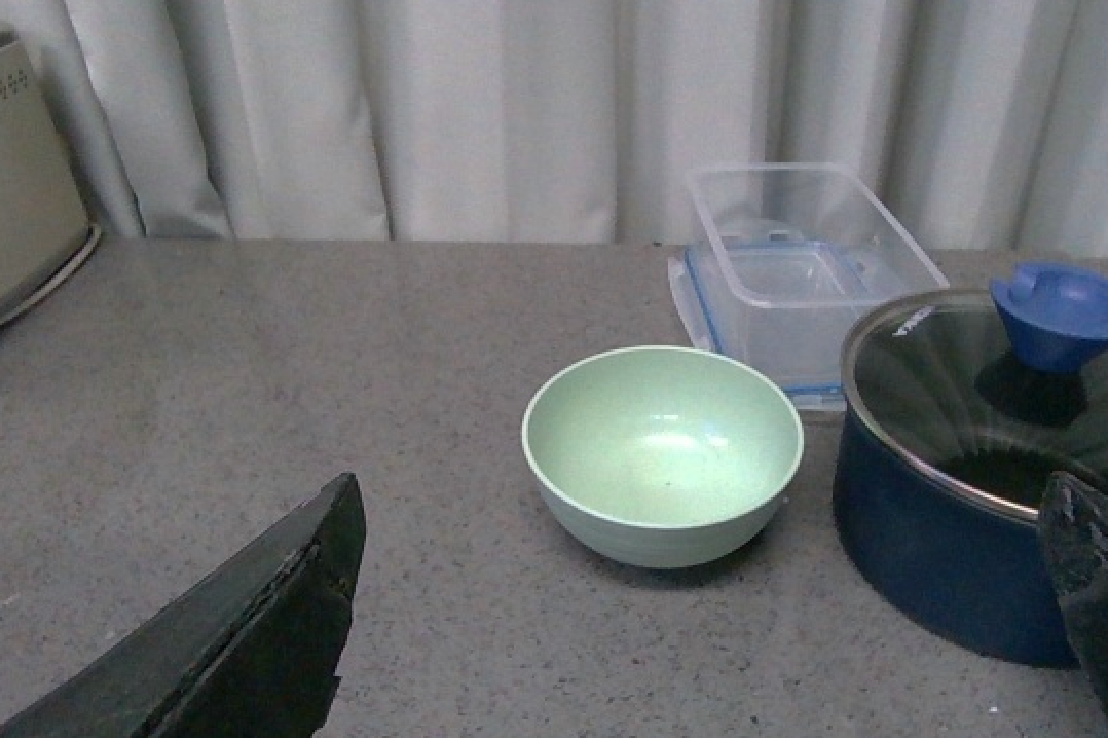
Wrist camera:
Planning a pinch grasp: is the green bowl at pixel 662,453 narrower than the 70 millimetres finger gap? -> no
